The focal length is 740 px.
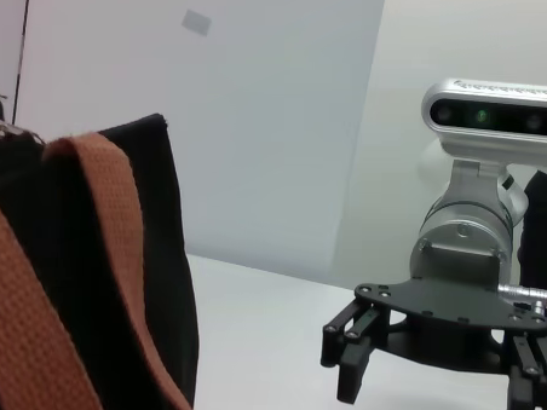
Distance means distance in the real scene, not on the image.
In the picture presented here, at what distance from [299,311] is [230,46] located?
33.2cm

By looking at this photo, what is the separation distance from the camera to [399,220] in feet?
5.21

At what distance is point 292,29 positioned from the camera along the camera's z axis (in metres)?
0.88

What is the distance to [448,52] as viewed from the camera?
194.7 centimetres

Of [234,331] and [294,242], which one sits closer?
[234,331]

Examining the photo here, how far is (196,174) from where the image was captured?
0.91m

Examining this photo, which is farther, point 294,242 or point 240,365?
point 294,242

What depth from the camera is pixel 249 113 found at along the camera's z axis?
898mm

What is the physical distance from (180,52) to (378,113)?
1.03 m

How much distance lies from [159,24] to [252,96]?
0.14 metres

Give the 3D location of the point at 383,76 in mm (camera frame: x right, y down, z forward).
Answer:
(289, -340, 1948)

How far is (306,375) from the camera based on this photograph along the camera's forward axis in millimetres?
599

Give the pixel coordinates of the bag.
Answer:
(139, 224)

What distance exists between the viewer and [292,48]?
88.1 cm

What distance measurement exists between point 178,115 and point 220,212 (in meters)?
0.13

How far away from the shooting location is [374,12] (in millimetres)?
872

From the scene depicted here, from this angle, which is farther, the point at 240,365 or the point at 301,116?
the point at 301,116

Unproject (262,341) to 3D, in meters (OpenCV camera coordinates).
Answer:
(-0.010, 0.122, 0.658)
